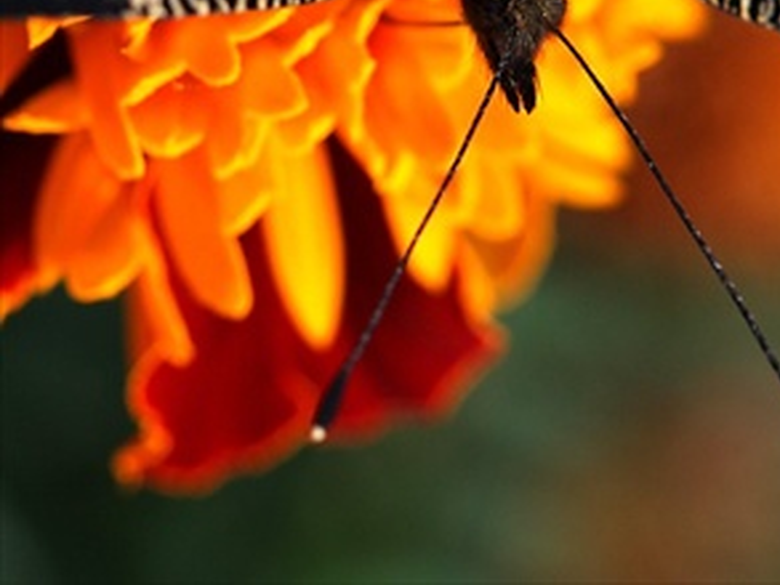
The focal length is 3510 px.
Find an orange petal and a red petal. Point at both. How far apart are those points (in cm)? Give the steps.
Orange petal: at (307, 245), depth: about 9.5 cm
Red petal: at (291, 376), depth: about 9.8 cm
Offset across the image: about 0.4 cm
Depth offset = 9.8 - 9.5 = 0.3 cm
Straight-line distance = sqrt(offset across the image^2 + depth offset^2) = sqrt(0.4^2 + 0.3^2) = 0.5 cm
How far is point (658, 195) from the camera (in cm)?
11.5
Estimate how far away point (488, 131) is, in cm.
9.5
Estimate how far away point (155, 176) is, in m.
0.092
